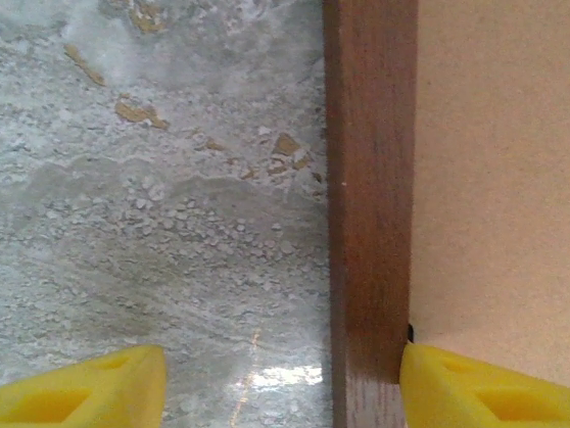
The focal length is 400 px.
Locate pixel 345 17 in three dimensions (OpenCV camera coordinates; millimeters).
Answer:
(12, -38, 77)

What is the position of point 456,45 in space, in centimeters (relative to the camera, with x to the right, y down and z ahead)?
(3.8, -3.7, 8.9)

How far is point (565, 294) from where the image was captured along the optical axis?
4.31 inches

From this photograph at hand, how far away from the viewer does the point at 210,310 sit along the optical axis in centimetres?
10.2

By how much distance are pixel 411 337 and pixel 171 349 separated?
62mm

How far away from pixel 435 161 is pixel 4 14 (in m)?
0.098

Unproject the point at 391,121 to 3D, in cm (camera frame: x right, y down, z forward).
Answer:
(2.2, -1.9, 8.3)

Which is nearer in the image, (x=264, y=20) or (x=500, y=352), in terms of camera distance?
(x=264, y=20)

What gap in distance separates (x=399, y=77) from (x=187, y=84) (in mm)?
45

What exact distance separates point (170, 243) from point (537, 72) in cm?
9.4

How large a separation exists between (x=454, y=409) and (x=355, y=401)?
3.8cm

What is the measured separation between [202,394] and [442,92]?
0.320 feet

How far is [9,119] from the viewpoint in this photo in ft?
0.279

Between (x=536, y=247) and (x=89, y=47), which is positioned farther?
(x=536, y=247)

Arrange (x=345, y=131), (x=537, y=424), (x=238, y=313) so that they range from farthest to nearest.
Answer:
(x=238, y=313) → (x=345, y=131) → (x=537, y=424)

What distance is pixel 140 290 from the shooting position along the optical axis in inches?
3.87

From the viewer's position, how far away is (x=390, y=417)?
103 mm

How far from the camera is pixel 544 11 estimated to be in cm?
8.9

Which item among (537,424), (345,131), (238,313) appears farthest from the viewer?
(238,313)

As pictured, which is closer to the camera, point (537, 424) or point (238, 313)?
point (537, 424)

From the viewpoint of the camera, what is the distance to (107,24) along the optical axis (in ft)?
0.271

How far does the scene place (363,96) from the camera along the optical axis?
0.081 m

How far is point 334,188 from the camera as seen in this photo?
0.089 m
